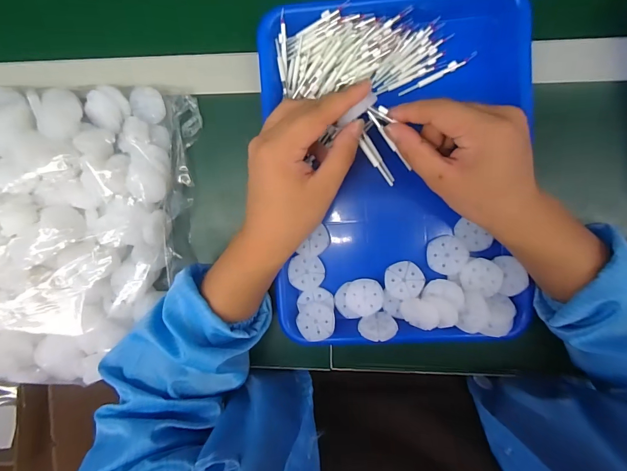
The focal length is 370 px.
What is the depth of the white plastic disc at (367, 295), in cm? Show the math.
Opposite edges: (345, 297), (384, 297)
Physical size ≈ 4.0 cm
Size in pixels = 384 - 345 = 39 px
Distance from the camera = focal length · physical size / size in pixels = 370 · 4.0 / 39 = 37.9 cm
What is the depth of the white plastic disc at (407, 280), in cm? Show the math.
Opposite edges: (384, 280), (425, 280)
Physical size ≈ 4.2 cm
Size in pixels = 425 - 384 = 41 px
Distance from the camera = focal length · physical size / size in pixels = 370 · 4.2 / 41 = 37.9 cm
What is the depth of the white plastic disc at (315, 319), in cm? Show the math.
Opposite edges: (315, 301), (315, 341)
Physical size ≈ 4.1 cm
Size in pixels = 341 - 301 = 40 px
Distance from the camera = focal length · physical size / size in pixels = 370 · 4.1 / 40 = 37.9 cm
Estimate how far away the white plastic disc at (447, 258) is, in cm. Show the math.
Opposite edges: (426, 255), (469, 255)
Physical size ≈ 4.4 cm
Size in pixels = 469 - 426 = 43 px
Distance from the camera = focal length · physical size / size in pixels = 370 · 4.4 / 43 = 37.9 cm
